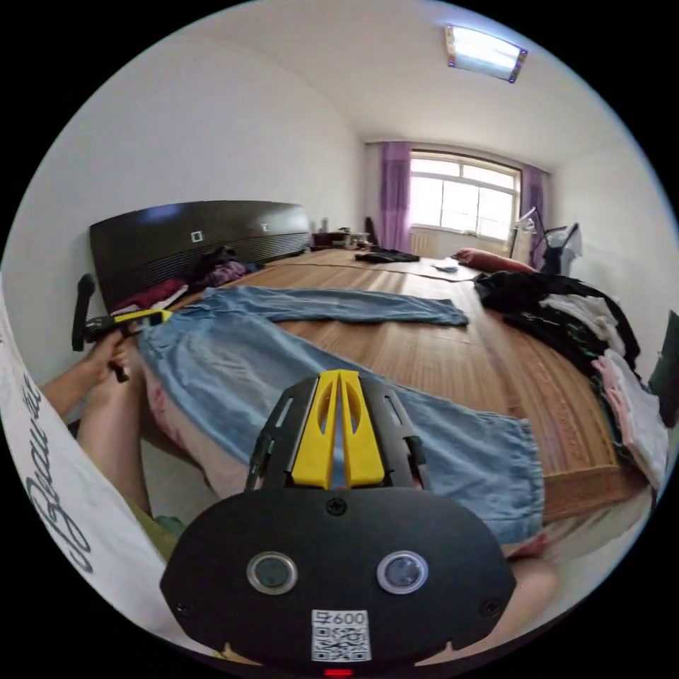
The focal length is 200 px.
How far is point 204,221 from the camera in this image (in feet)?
4.01

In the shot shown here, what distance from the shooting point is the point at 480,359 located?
0.42 m

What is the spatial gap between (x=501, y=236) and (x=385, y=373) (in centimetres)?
547.5

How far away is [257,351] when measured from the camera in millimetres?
460

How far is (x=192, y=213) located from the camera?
1.11 meters

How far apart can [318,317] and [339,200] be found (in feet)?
12.02

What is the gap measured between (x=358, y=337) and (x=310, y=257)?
5.174 feet

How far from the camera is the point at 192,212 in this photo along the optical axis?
1.11 metres

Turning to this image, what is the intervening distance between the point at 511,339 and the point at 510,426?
0.35 metres

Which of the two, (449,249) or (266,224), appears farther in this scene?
(449,249)

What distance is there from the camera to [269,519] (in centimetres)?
4.0

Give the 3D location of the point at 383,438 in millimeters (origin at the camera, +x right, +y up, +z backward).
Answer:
(18, -34, -72)

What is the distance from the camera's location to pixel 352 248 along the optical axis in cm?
258.2

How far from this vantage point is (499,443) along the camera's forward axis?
0.23m

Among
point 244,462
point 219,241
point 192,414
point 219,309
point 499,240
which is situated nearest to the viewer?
point 244,462

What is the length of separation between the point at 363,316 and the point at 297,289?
15.39 inches

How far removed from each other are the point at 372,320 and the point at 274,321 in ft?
1.00

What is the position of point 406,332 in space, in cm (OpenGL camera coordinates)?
(20.1, 4.6, -55.0)

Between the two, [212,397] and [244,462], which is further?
[212,397]

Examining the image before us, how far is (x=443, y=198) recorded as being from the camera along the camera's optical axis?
354.8 cm

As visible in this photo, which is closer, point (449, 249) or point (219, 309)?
point (219, 309)

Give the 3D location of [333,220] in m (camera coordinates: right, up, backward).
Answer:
(-0.042, 2.252, -3.102)

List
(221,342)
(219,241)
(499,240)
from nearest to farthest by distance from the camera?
1. (221,342)
2. (219,241)
3. (499,240)
